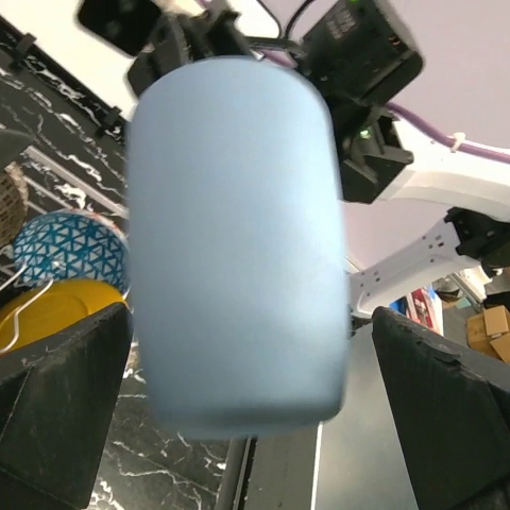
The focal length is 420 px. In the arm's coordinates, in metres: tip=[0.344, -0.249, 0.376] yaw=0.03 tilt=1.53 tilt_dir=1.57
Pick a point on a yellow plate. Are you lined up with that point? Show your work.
Yellow plate: pixel (71, 300)
Spot straight below the gripper: (253, 312)
Gap right in the picture ≈ 0.003 m
Gap up in the picture ≈ 0.132 m
Picture right, in the arm's axes = (cos(yaw), sin(yaw)) = (cos(0.03), sin(0.03)) = (1.000, 0.030)
Picture up, in the arm's axes = (-sin(yaw), cos(yaw)) = (-0.030, 1.000)
Move = gap right · picture right + gap up · picture up = 0.003 · (1.000, 0.030) + 0.132 · (-0.030, 1.000) = (-0.001, 0.132) m
Target = tip + move = (0.344, -0.249) + (-0.001, 0.132) = (0.343, -0.117) m
Length of the move = √((-0.001)² + 0.132²) = 0.132 m
Lined up (within 0.02 m)? 0.132 ≥ 0.02, so no
